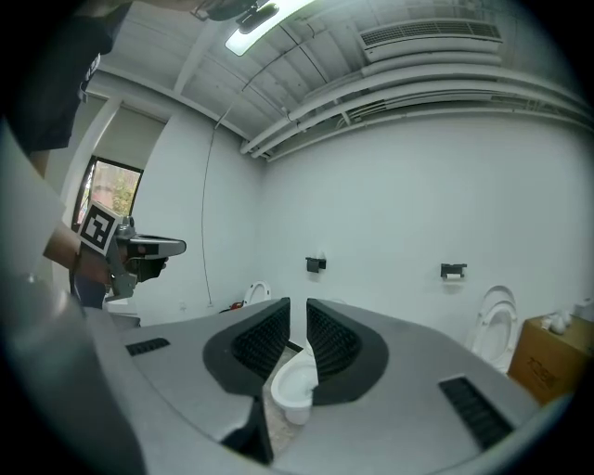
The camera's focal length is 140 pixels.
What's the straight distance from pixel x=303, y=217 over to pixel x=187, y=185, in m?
1.519 meters.
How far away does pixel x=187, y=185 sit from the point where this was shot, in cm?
141.6 centimeters.
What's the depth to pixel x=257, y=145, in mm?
2023 millimeters.
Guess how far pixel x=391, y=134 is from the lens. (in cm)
112.2 centimeters.
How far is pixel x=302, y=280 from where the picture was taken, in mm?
1489 millimeters.
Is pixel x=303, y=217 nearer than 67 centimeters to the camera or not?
Nope.
